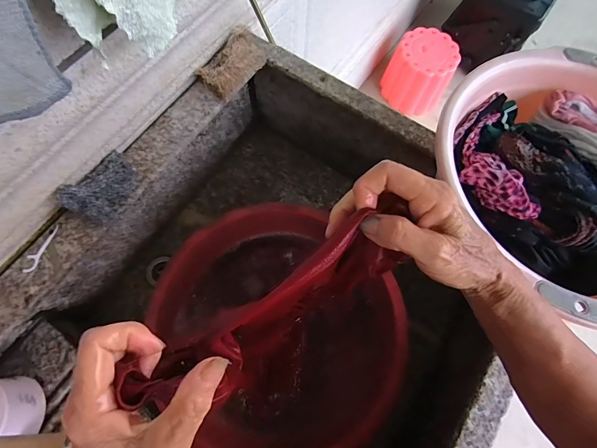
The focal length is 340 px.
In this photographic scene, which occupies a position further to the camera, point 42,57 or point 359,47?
point 359,47

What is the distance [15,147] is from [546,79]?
2.042 ft

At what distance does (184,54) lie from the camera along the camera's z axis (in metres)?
0.486

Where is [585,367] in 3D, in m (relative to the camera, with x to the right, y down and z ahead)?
(0.209, 0.104, 0.250)

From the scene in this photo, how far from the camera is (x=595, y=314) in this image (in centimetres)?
31.3

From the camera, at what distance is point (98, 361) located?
0.638ft

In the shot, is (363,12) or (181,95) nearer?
(181,95)

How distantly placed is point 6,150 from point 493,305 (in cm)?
46.8

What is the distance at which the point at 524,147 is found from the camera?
386mm

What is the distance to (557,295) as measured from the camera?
0.317 metres

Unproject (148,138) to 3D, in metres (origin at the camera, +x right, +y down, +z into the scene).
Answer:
(-0.220, -0.126, 0.504)

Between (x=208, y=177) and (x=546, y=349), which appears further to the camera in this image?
(x=208, y=177)

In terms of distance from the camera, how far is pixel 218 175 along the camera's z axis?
72.1 cm

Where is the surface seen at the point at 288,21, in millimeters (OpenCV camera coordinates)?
(-19, -398, 674)

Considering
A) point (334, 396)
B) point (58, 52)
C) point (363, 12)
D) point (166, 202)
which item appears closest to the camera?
point (58, 52)

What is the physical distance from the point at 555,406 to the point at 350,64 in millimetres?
1094

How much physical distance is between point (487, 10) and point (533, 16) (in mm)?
156

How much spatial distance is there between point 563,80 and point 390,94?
101.6 cm

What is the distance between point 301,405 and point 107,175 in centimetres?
42.9

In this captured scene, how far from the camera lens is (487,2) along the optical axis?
124.0cm

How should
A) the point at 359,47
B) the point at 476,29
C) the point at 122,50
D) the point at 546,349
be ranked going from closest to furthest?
the point at 546,349, the point at 122,50, the point at 359,47, the point at 476,29

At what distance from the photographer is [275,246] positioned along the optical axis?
0.604m

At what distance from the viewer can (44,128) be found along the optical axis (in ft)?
1.194
